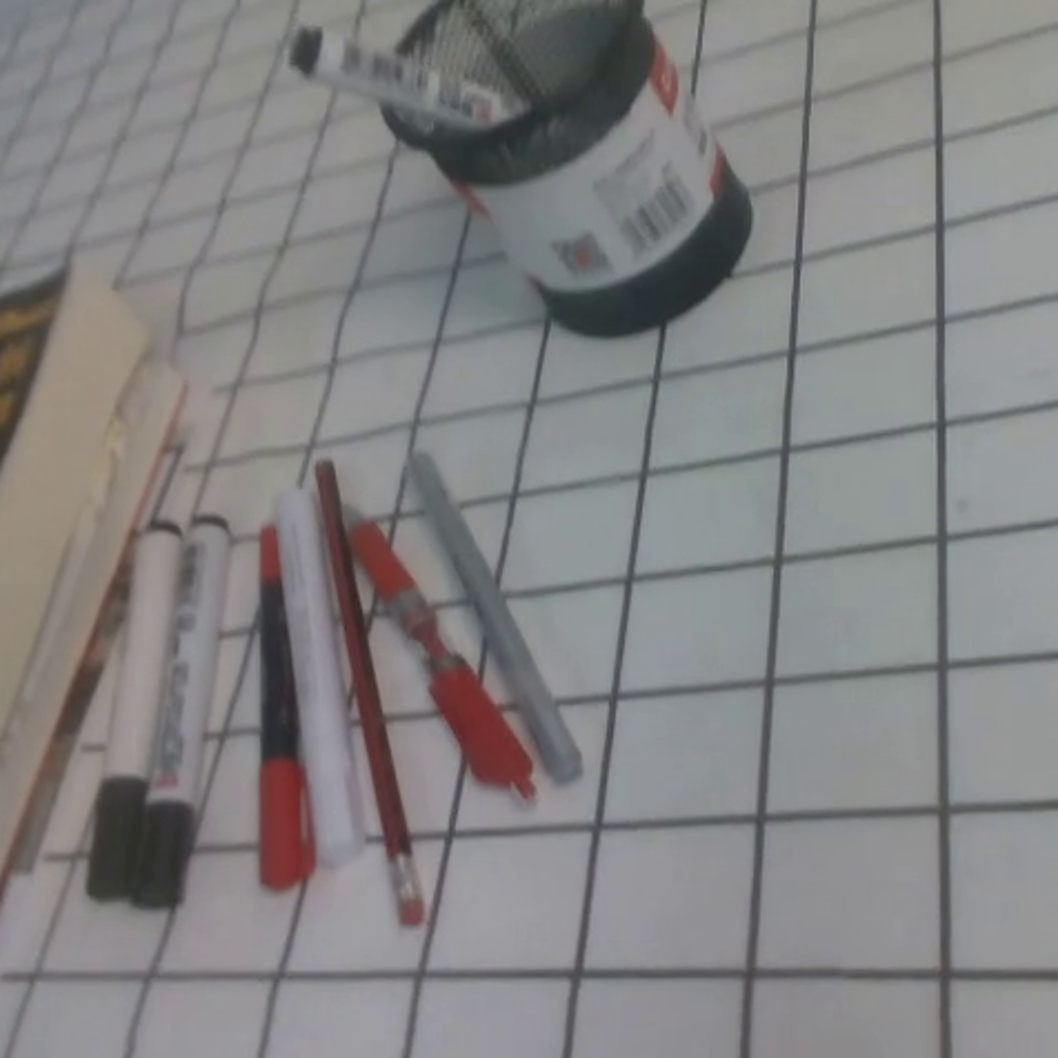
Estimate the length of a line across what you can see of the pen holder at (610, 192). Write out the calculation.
Actual size ≈ 7.2 cm
Edges: (492, 216), (671, 63)
Size in pixels = √((671 - 492)² + (216 - 63)²) = 235 px
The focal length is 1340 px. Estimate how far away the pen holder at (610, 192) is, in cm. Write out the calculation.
Depth = focal length · actual size / size in pixels = 1340 · 7.2 / 235 = 41.1 cm
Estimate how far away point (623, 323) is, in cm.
45.3
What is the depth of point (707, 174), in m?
0.439
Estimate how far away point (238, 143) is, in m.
0.658
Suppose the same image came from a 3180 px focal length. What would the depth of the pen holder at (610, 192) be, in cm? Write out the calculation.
Depth = focal length · actual size / size in pixels = 3180 · 7.2 / 235 = 97.4 cm
